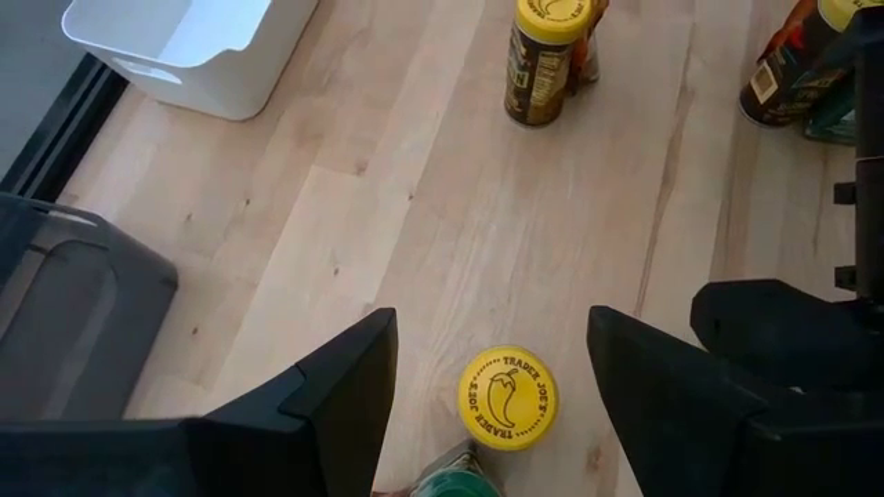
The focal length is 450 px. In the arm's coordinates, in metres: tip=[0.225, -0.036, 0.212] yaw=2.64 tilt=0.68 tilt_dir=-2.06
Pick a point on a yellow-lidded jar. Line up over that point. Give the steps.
Yellow-lidded jar: pixel (507, 398)
Spot straight below the gripper: (469, 369)
Offset right in the image: about 0.018 m
Offset up in the image: about -0.014 m
Image right, in the arm's axes = (cos(yaw), sin(yaw)) = (cos(2.64), sin(2.64)) = (-0.877, 0.481)
Image up, in the arm's axes = (-sin(yaw), cos(yaw)) = (-0.481, -0.877)
Move = offset right * image right + offset up * image up = 0.018 * (-0.877, 0.481) + (-0.014) * (-0.481, -0.877) = (-0.009, 0.021) m
Target = tip + move = (0.225, -0.036) + (-0.009, 0.021) = (0.216, -0.015) m
Length of the move = sqrt((-0.009)^2 + 0.021^2) = 0.023 m
Lined up already (within 0.02 m)? 0.023 >= 0.02, so no
